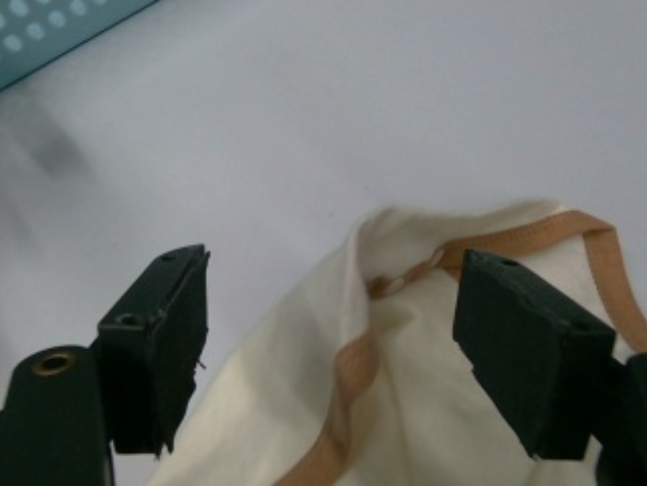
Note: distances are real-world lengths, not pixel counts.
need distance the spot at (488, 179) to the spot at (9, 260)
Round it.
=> About 23 cm.
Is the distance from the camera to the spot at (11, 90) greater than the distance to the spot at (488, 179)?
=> Yes.
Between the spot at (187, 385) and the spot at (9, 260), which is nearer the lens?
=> The spot at (187, 385).
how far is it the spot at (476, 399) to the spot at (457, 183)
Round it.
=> About 10 cm.
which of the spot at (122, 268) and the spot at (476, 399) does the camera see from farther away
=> The spot at (122, 268).
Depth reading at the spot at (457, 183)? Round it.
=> About 21 cm.
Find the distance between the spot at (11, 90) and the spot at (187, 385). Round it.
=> About 28 cm.
